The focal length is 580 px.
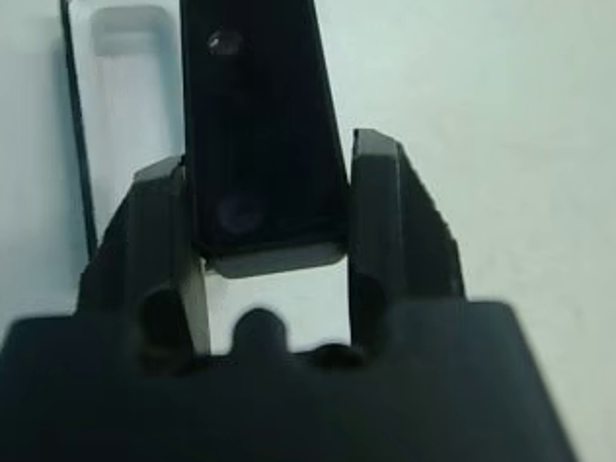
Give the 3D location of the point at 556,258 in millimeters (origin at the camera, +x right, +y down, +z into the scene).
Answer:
(106, 11, 256)

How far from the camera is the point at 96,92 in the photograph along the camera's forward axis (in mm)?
194

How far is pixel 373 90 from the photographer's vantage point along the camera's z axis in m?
0.250

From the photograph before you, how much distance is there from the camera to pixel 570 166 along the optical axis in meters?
0.268

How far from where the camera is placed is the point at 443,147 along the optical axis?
25.3 cm

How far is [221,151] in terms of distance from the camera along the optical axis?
11.2 centimetres

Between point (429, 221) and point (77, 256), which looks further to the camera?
point (77, 256)

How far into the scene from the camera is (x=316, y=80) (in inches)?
4.55

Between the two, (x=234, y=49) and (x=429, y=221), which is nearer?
(x=429, y=221)

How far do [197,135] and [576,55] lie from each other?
23.8 cm

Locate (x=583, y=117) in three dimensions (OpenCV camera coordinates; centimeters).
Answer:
(12.9, -5.4, 27.6)

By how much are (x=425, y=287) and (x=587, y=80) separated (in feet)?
0.815

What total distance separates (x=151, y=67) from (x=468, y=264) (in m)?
0.151

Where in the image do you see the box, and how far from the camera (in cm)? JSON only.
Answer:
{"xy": [117, 100], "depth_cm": 21.4}

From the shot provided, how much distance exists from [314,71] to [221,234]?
0.127ft

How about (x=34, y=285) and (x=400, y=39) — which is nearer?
(x=34, y=285)

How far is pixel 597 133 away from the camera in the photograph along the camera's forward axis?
27.6 cm

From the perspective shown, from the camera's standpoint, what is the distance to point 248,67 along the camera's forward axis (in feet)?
0.383
